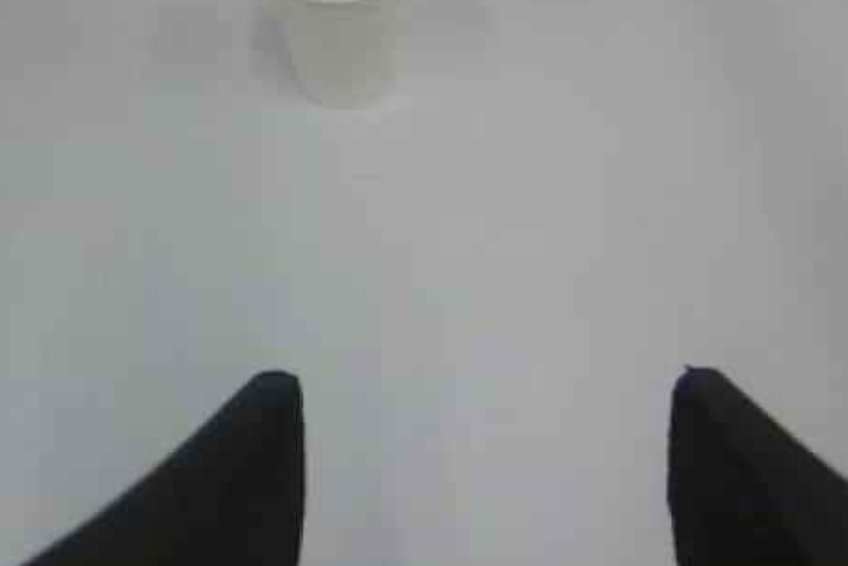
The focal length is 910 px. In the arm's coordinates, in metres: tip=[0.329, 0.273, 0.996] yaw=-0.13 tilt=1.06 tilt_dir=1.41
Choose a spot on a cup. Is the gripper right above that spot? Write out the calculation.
Cup: pixel (335, 4)
Spot straight below the gripper: below the picture
Gap right in the picture ≈ -0.059 m
Gap up in the picture ≈ 0.278 m
Picture right, in the arm's axes = (cos(yaw), sin(yaw)) = (cos(-0.13), sin(-0.13)) = (0.992, -0.130)
Picture up, in the arm's axes = (-sin(yaw), cos(yaw)) = (0.130, 0.992)
Move = gap right × picture right + gap up × picture up = -0.059 × (0.992, -0.130) + 0.278 × (0.130, 0.992) = (-0.022, 0.283) m
Target = tip + move = (0.329, 0.273) + (-0.022, 0.283) = (0.307, 0.556) m
Length of the move = √((-0.022)² + 0.283²) = 0.284 m
Lined up (within 0.02 m)? 0.284 ≥ 0.02, so no
